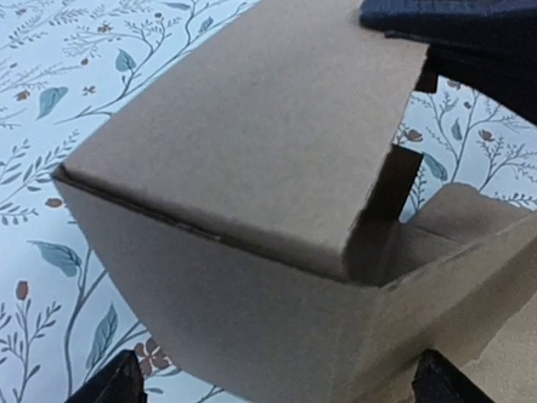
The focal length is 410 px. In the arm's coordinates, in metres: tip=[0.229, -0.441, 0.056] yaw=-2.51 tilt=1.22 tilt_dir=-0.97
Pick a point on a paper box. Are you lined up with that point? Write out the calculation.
Paper box: at (237, 199)
Going straight down, the gripper lands at: (279, 378)
Error right in the picture ≈ -0.013 m
Error up in the picture ≈ 0.012 m
Picture right, in the arm's axes = (cos(yaw), sin(yaw)) = (cos(-2.51), sin(-2.51)) = (-0.807, -0.590)
Picture up, in the arm's axes = (-sin(yaw), cos(yaw)) = (0.590, -0.807)
Move = error right · picture right + error up · picture up = -0.013 · (-0.807, -0.590) + 0.012 · (0.590, -0.807) = (0.018, -0.002) m
Target = tip + move = (0.229, -0.441) + (0.018, -0.002) = (0.247, -0.443) m
Distance to move = √(0.018² + (-0.002)²) = 0.018 m
Lined up (within 0.02 m)? 0.018 < 0.02, so yes
